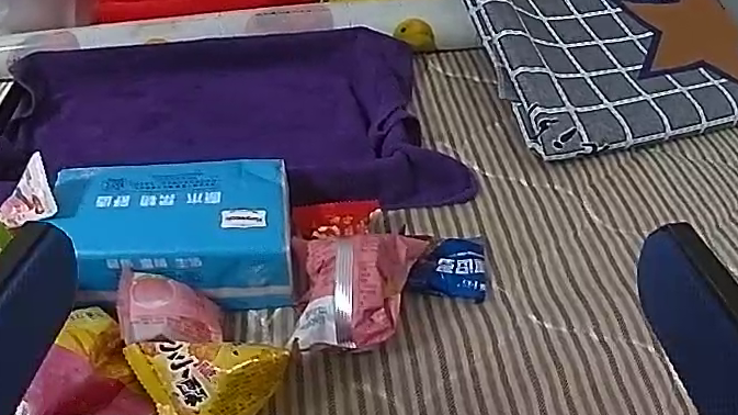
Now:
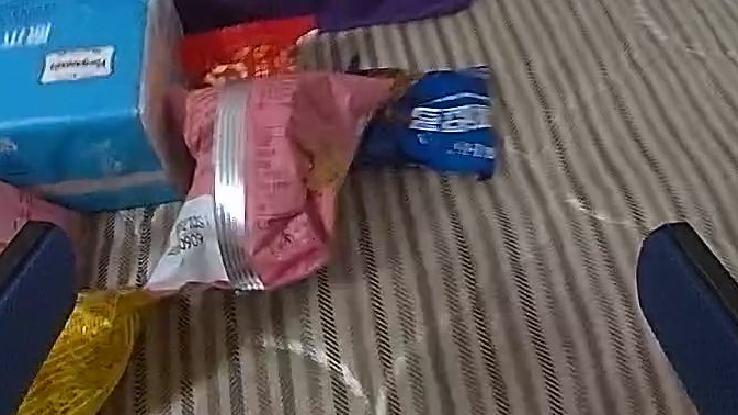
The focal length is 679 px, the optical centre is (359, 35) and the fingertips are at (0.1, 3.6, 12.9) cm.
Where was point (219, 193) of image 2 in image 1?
[337, 295]
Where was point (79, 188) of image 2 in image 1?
[230, 293]
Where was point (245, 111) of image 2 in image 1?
[352, 253]
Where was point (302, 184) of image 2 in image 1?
[381, 293]
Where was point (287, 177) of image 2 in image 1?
[375, 288]
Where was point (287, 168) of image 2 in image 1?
[376, 283]
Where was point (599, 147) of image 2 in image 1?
[549, 288]
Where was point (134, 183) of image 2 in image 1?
[266, 293]
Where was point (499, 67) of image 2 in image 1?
[490, 238]
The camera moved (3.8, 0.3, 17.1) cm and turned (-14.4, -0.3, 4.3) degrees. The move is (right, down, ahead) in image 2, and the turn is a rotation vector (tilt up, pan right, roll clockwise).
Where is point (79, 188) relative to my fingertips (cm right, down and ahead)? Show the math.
In image 1: (230, 293)
Lens distortion: too large to triangulate
Depth by eye ≈ 22.9 cm
Right of the camera ≈ -10.3 cm
Down from the camera ≈ 5.6 cm
From the fingertips = (right, down, depth) - fingertips = (-10.3, 5.6, 22.9) - (0.1, 3.6, 12.9) = (-10.4, 2.0, 10.0) cm
Would the fingertips close on that exact spot? no
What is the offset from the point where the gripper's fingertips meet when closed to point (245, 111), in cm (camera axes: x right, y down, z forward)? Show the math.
In image 1: (352, 253)
Lens distortion: small
With the camera's turn undone = (352, 253) rotated by (14.4, 0.3, -4.3) degrees = (365, 75)
Parallax in x = 365 - 245 = 120 px
Pixels from centre = 365 - 359 = 6 px
Depth = (focal length × move right - pixels from centre × move ahead) / parallax = (679 × 3.8 - 6 × 17.1) / 120 = (2580.2 - 102.6) / 120 = 2477.6 / 120 = 20.6 cm
Right of the camera = (x - centre x) × depth / focal length = (245 - 359) × 20.6 / 679 = -3.5 cm
Down from the camera = (y - centre y) × depth / focal length = (111 - 35) × 20.6 / 679 = 2.3 cm
From the fingertips = (right, down, depth) - fingertips = (-3.5, 2.3, 20.6) - (0.1, 3.6, 12.9) = (-3.6, -1.3, 7.7) cm
Would the fingertips close on that exact spot? no
